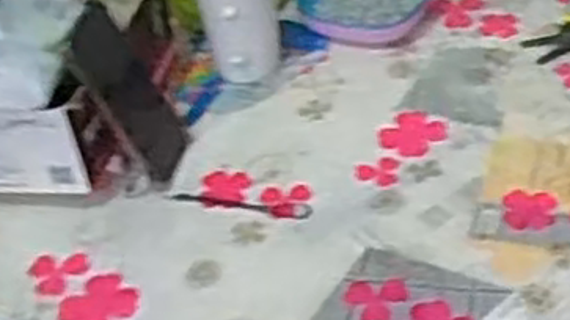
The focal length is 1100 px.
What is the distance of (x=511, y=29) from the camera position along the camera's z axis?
110.4cm

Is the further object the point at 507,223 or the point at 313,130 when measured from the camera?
the point at 313,130

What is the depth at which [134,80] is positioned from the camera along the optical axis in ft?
3.39

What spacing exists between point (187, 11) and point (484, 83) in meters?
0.31

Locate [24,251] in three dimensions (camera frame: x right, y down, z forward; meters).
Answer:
(-0.223, 0.079, 0.983)

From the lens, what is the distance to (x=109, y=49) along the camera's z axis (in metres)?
1.00

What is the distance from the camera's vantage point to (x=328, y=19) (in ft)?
3.69

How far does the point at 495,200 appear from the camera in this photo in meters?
0.93

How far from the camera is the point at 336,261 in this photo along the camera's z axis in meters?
0.90

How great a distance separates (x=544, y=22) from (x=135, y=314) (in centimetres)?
50.9

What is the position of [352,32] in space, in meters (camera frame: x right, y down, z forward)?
(0.068, -0.128, 1.107)

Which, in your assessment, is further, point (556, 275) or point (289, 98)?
point (289, 98)

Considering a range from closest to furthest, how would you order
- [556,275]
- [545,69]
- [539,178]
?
[556,275], [539,178], [545,69]

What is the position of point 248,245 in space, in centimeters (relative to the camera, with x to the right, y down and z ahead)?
(-2.9, 7.1, 92.4)

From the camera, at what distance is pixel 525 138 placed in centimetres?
98.3

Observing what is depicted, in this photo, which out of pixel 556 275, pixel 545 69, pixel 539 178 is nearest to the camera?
pixel 556 275

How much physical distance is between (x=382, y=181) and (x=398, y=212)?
0.132 ft

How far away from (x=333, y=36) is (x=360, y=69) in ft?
0.16

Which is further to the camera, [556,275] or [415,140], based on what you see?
[415,140]

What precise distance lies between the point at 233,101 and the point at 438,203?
0.805ft

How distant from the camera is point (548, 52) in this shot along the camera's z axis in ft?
3.50

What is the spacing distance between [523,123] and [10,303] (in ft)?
1.54

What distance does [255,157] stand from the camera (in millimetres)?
1005
